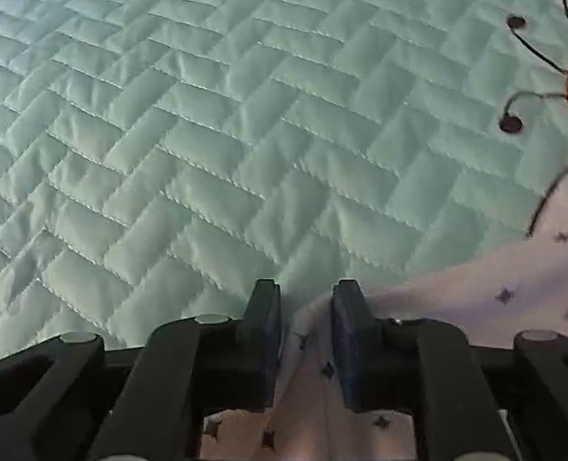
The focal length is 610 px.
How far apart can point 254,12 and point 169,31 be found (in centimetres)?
3.7

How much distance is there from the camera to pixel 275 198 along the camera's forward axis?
0.628 feet

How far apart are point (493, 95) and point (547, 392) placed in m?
0.154

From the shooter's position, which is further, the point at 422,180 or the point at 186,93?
the point at 186,93

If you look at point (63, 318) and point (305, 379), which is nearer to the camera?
point (305, 379)

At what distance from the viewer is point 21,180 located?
8.12 inches

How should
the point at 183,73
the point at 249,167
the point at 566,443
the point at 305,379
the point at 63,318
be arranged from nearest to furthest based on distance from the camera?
the point at 566,443, the point at 305,379, the point at 63,318, the point at 249,167, the point at 183,73

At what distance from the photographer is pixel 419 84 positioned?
8.50 inches

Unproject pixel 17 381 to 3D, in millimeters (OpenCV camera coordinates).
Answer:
(-41, 24, 86)

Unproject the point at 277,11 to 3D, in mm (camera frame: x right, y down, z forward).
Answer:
(-3, -93, 248)

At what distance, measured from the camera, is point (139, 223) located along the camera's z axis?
0.625 feet

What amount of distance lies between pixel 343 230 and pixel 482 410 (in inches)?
4.27

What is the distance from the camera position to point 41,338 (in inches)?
6.68

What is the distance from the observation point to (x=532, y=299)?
0.158 m

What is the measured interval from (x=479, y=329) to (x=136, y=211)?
111 mm

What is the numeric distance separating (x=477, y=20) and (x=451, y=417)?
203 millimetres

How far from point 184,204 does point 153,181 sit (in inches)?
0.60

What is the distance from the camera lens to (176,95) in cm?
22.2

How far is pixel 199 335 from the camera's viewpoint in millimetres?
103

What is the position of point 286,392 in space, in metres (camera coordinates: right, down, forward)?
(0.000, 0.039, 0.144)

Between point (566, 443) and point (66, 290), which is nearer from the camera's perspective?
point (566, 443)

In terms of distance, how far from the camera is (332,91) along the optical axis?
21.7cm

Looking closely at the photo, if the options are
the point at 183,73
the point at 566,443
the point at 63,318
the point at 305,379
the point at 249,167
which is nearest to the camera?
the point at 566,443
